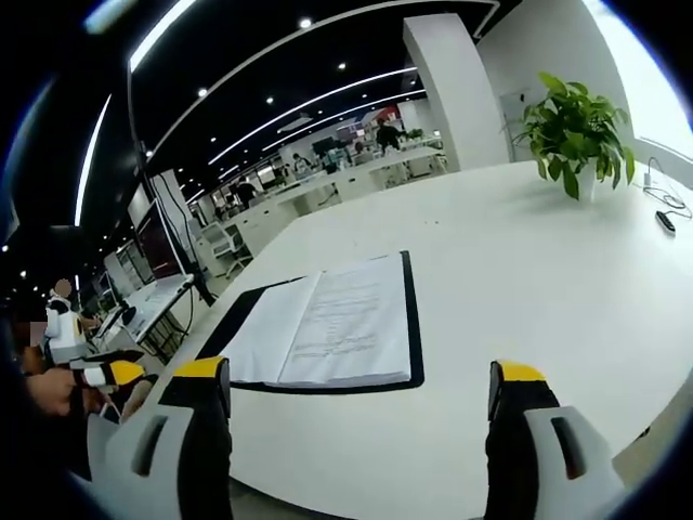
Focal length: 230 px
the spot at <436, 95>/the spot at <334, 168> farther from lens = spot at <334, 168>
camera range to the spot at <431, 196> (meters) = 0.8
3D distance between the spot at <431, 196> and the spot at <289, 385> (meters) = 0.7
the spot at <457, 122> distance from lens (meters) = 2.1
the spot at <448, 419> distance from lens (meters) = 0.2
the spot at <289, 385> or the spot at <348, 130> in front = spot at <289, 385>
